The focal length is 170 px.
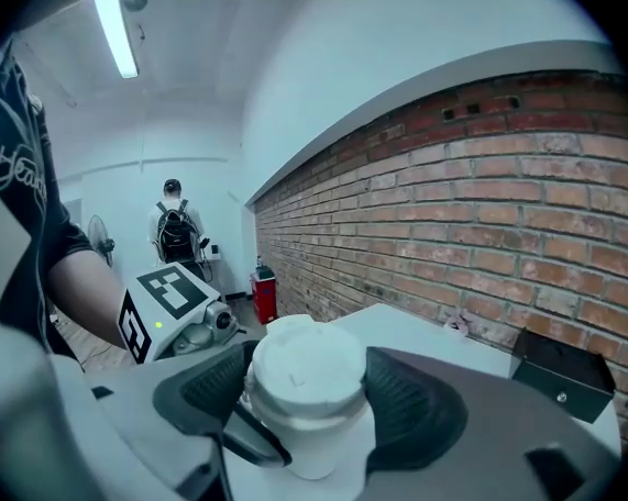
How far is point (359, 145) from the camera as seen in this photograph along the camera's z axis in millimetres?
627

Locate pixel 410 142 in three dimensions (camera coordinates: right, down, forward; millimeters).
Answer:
(312, -351, 449)

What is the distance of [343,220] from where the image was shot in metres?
0.756

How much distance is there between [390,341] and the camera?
1.202ft

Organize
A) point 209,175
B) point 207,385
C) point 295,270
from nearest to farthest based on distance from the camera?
point 207,385 < point 295,270 < point 209,175

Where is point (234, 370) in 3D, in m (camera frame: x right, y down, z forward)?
(-0.042, 0.064, 0.070)

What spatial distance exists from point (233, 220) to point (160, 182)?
1.117m

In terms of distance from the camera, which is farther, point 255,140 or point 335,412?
point 255,140

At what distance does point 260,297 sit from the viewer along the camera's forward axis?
1.609 meters

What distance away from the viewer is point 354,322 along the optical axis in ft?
1.517

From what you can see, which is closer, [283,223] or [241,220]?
[283,223]

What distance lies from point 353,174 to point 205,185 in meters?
2.090

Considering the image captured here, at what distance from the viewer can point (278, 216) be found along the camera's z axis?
144.4 centimetres

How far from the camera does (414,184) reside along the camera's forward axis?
46.5 centimetres

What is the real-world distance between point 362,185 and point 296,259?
0.733 meters

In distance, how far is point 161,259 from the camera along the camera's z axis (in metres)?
1.109

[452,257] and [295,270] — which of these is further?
[295,270]

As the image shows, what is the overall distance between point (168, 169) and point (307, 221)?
209.6 cm

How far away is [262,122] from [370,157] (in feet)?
3.980

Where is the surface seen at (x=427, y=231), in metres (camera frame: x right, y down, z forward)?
(0.337, -0.061, 0.445)

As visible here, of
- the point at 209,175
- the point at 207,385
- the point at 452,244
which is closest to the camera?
the point at 207,385

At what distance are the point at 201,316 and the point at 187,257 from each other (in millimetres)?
1557

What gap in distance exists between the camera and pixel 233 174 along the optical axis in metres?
2.090
